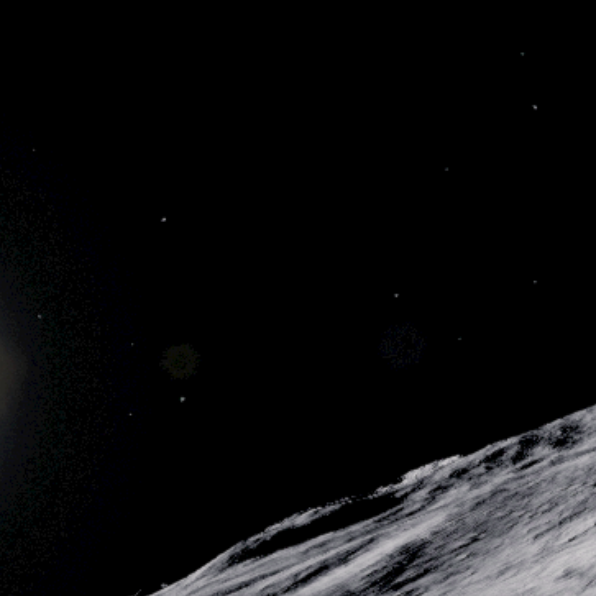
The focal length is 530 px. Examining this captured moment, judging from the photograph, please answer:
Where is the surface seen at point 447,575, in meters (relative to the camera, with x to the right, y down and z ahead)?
(8.65, 16.47, 29.24)

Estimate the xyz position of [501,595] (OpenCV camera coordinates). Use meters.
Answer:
(8.53, 12.73, 21.14)

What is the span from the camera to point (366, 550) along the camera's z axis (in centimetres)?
5322

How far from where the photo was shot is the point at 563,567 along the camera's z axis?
871 inches

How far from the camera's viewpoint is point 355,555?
175ft

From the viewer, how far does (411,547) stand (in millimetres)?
41634

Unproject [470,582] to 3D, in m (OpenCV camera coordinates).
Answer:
(8.89, 15.00, 26.04)

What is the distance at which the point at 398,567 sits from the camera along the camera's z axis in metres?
36.0

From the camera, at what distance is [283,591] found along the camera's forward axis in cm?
5104

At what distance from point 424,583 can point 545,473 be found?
34852mm

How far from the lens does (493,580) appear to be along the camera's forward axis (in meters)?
24.6

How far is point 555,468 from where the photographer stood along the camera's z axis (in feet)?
195

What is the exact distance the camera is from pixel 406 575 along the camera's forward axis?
32.9 meters
